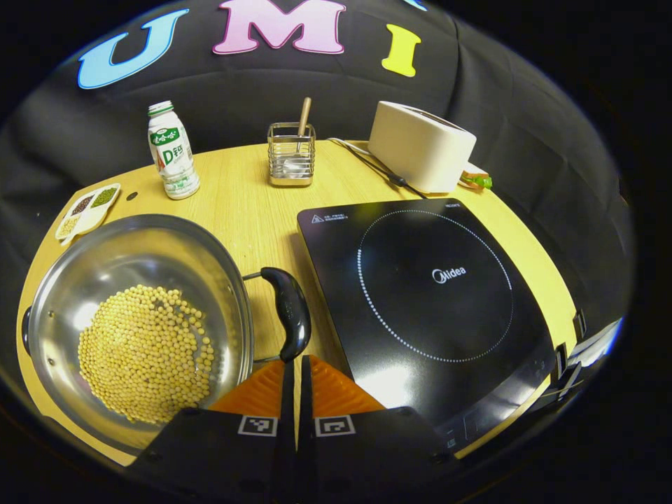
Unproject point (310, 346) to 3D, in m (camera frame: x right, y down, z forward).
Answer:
(-0.021, 0.100, 0.191)

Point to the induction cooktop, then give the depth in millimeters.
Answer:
(430, 294), 188 millimeters

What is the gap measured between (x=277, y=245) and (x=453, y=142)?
1.102 feet

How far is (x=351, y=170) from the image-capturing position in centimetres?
42.7

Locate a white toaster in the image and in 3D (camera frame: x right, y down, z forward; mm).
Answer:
[422, 145], at (155, -203, 322)

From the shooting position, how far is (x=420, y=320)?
0.170m

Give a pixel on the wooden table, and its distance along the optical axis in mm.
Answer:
(248, 204), 322 mm

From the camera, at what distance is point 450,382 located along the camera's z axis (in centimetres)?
13.5

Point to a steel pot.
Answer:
[60, 280]

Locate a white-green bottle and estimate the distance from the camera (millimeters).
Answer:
(173, 150), 239 millimeters

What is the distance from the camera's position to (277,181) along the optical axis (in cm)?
34.3

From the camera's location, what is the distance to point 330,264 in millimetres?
196

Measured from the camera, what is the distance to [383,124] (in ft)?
1.308

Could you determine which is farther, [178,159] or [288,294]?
[178,159]

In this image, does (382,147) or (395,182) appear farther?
(382,147)

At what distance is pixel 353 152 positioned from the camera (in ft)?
1.579

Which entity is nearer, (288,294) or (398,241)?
(288,294)

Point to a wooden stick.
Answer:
[305,113]

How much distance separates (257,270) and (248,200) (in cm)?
15.3

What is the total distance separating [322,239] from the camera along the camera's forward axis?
0.704 feet

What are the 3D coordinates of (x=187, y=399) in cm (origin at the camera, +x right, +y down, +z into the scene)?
(-12.2, 15.0, 12.2)

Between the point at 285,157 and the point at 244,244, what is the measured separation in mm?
183

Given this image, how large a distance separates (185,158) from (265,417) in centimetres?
38.4
